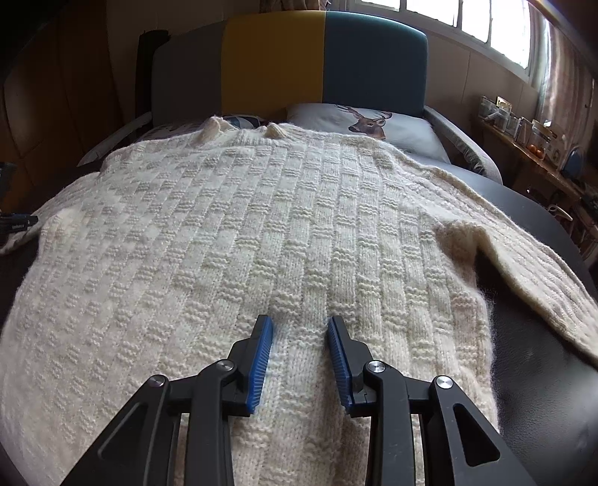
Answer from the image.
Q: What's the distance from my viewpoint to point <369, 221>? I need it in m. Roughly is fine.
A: 0.17 metres
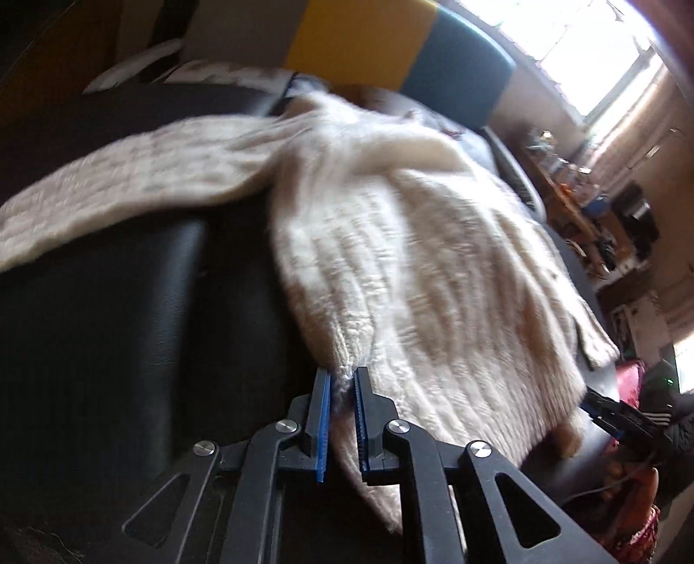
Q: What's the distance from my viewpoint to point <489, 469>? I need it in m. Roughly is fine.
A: 0.06 metres
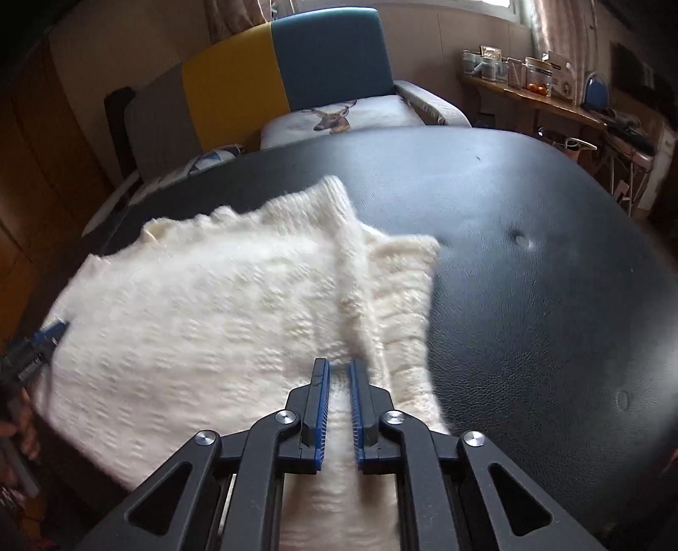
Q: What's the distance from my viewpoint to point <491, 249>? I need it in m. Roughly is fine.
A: 0.20 metres
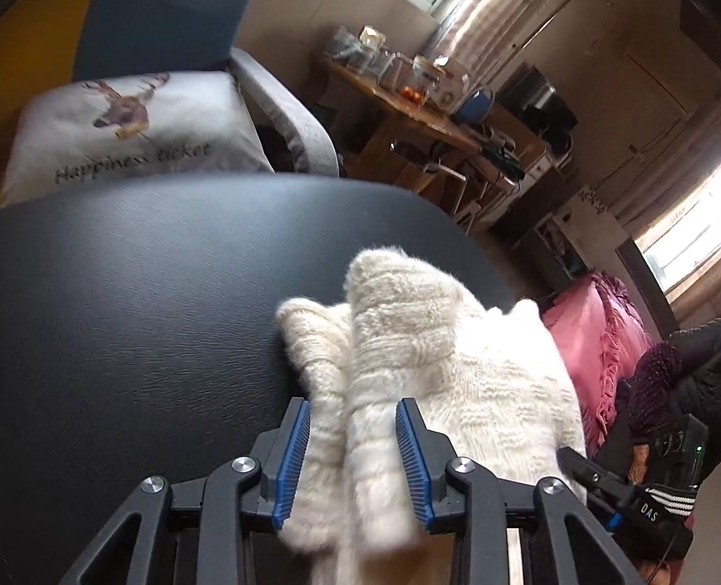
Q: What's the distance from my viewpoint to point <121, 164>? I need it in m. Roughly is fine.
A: 0.36 metres
